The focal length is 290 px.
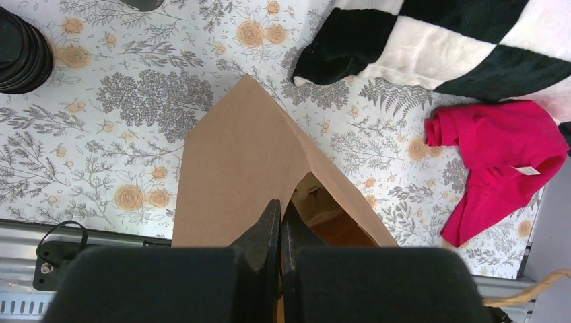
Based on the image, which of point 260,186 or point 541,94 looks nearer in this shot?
point 260,186

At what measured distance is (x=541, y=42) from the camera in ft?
1.27

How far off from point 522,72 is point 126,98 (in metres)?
0.58

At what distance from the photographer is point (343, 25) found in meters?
0.42

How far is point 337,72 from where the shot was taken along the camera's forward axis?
0.45 metres

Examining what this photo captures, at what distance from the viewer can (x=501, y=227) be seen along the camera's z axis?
25.34 inches

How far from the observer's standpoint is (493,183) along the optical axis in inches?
23.74

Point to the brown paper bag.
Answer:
(236, 154)

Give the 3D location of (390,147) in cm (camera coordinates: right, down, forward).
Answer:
(19.2, -3.1, 53.4)

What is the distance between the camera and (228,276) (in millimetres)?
34

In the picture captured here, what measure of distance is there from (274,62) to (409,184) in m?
0.34

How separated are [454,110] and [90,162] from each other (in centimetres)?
60.4

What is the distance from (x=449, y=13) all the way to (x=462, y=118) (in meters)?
0.23

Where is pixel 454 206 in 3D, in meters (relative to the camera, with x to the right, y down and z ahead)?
(0.349, 0.088, 0.597)

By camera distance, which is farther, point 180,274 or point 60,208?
point 60,208

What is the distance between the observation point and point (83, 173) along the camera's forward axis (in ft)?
1.32

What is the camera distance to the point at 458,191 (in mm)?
594

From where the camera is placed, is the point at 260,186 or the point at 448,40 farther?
the point at 448,40
